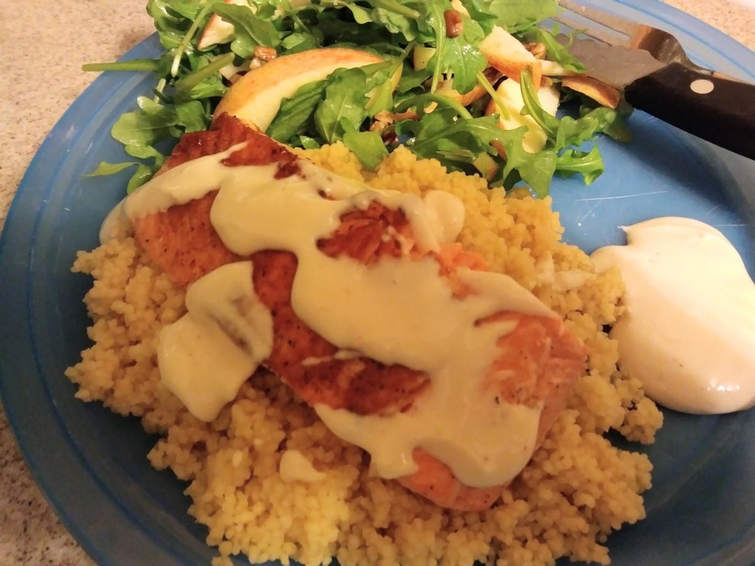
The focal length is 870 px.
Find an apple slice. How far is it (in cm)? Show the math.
Pixel: (284, 82)
Endpoints: (214, 114), (374, 55)
Apparent size = √((374 - 214)² + (114 - 55)²) = 171 px
Actual size ≈ 6.4 cm
Distance from the camera = focal length × actual size / apparent size = 870 × 6.4 / 171 = 32.6 cm
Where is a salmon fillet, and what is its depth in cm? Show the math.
Pixel: (358, 380)
Endpoints: (167, 166), (545, 431)
Apparent size = √((545 - 167)² + (431 - 166)²) = 462 px
Actual size ≈ 13.5 cm
Distance from the camera = focal length × actual size / apparent size = 870 × 13.5 / 462 = 25.4 cm
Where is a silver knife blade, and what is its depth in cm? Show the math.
Pixel: (612, 61)
Endpoints: (556, 39), (662, 68)
Apparent size = √((662 - 556)² + (68 - 39)²) = 110 px
Actual size ≈ 4.3 cm
Distance from the camera = focal length × actual size / apparent size = 870 × 4.3 / 110 = 34.0 cm
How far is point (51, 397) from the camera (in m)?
0.273
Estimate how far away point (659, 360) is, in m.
0.284
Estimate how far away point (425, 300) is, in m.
0.248
